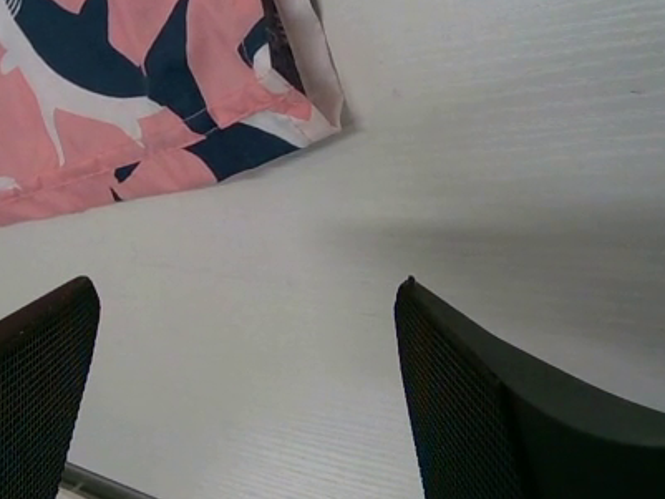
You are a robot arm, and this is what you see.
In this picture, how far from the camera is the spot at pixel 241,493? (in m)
0.351 meters.

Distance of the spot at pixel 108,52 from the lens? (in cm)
24.3 centimeters.

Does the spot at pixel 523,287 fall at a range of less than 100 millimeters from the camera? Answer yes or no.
No.

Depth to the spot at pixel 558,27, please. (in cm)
16.9 centimeters.

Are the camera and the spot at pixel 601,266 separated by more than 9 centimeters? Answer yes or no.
Yes.

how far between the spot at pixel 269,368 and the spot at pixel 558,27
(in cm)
18.6 centimeters.

